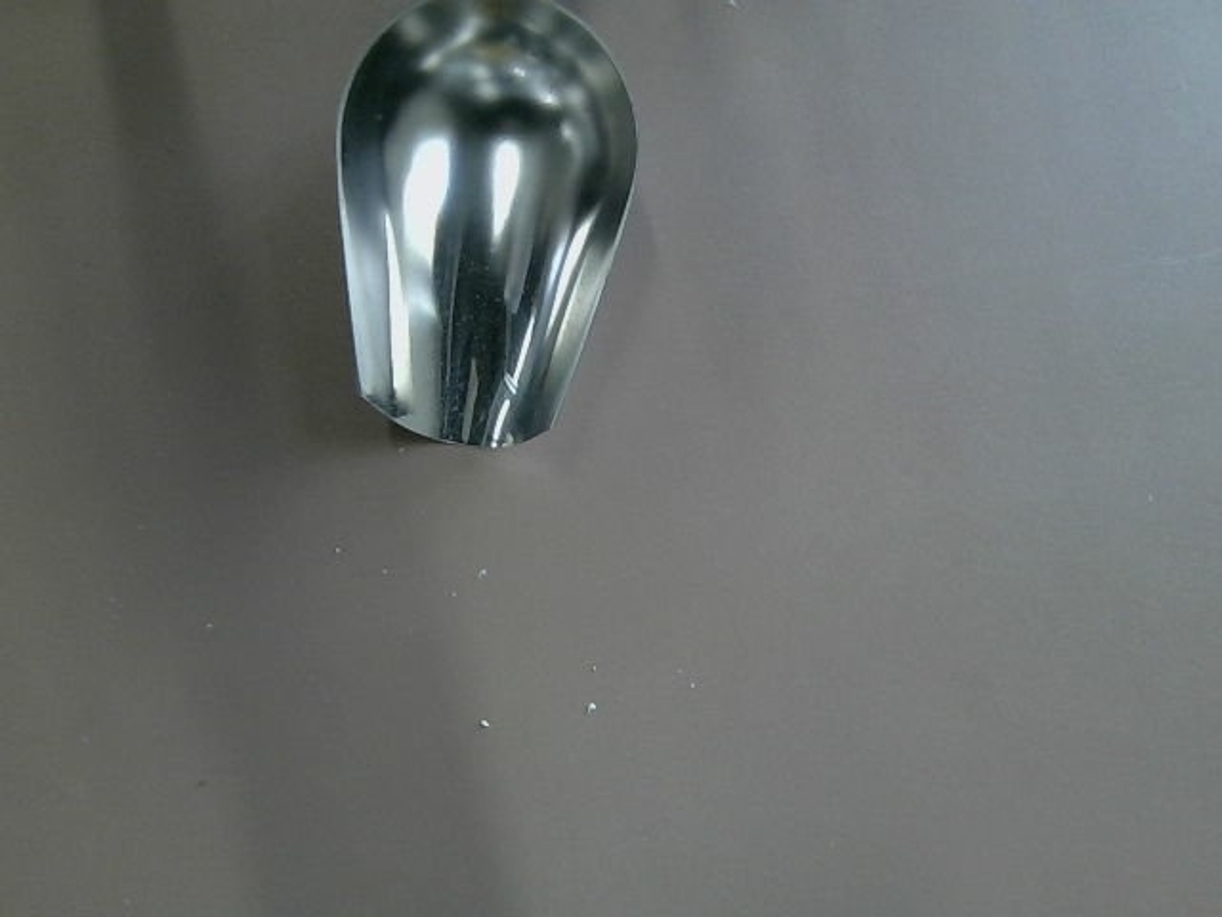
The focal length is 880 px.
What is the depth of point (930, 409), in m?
0.325
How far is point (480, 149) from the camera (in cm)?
29.8
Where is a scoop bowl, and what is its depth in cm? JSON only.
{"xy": [485, 213], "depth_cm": 29.9}
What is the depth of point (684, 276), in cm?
32.3
